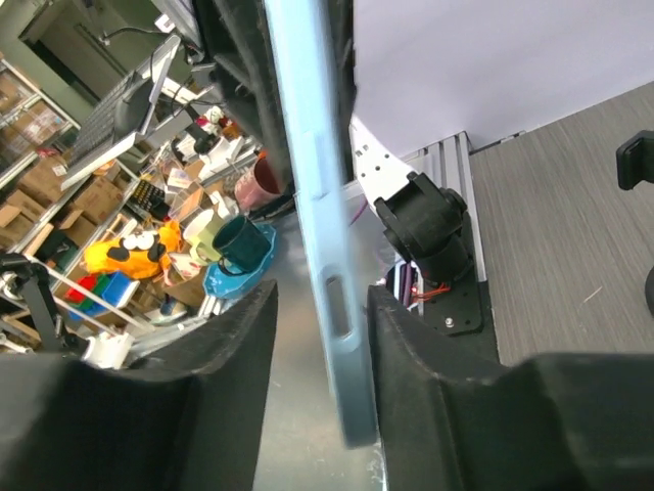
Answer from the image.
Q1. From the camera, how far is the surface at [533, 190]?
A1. 53.7cm.

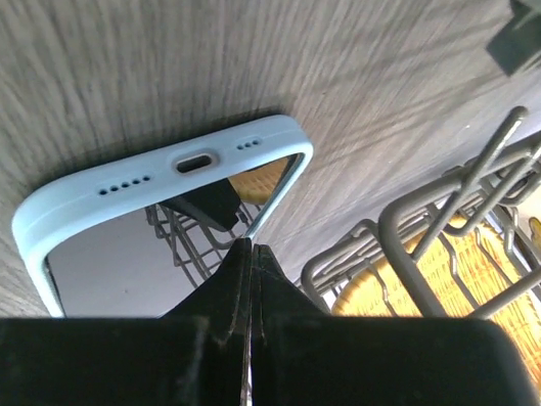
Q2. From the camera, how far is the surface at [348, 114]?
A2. 13.4cm.

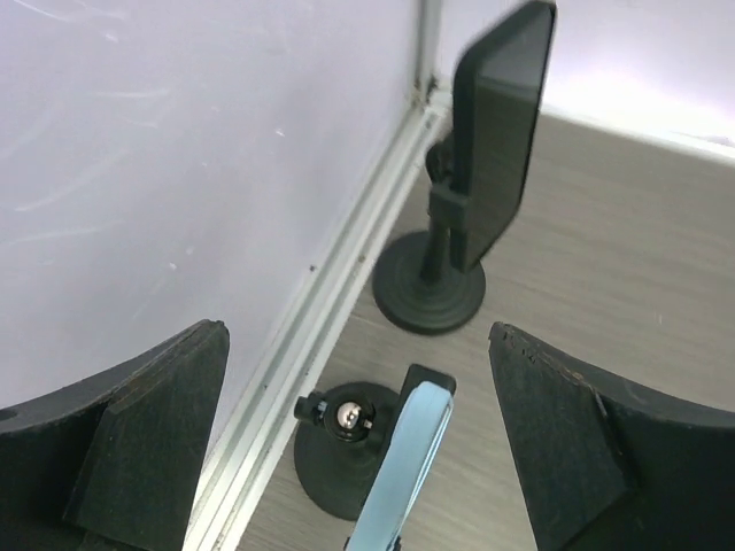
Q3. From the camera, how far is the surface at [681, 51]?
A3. 48.3cm.

